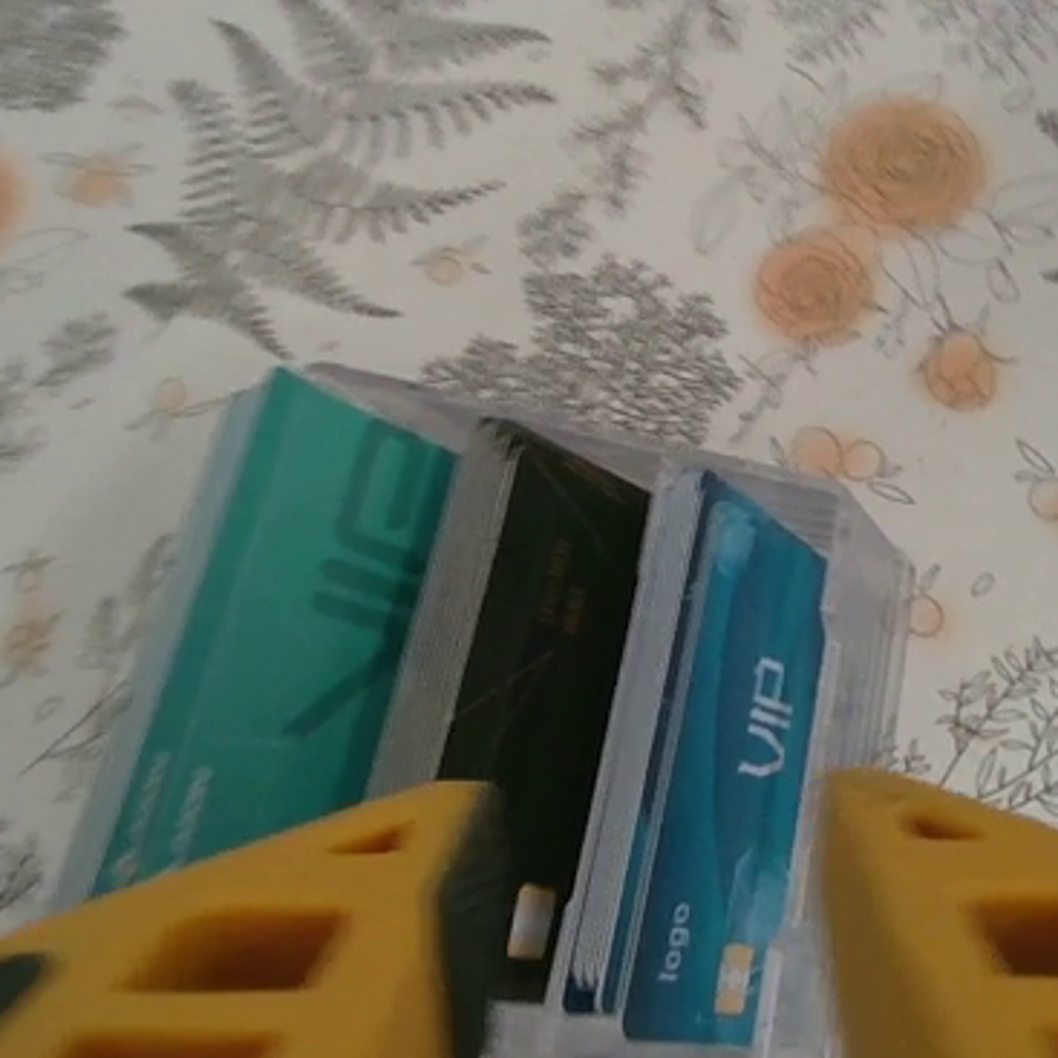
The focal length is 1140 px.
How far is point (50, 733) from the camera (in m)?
0.25
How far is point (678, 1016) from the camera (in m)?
0.18
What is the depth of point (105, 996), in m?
0.06
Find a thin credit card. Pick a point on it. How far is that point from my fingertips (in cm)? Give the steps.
Where the fingertips would meet: pixel (656, 832), depth ≈ 9.3 cm
Thin credit card: pixel (719, 834), depth ≈ 19.2 cm
Ahead = object depth - fingertip depth = 19.2 - 9.3 = 9.9 cm
Right of the fingertips ≈ 1.3 cm
Down from the fingertips ≈ 3.7 cm
Total distance = √(ahead² + right² + down²) = √(9.9² + 1.3² + 3.7²) = 10.6 cm
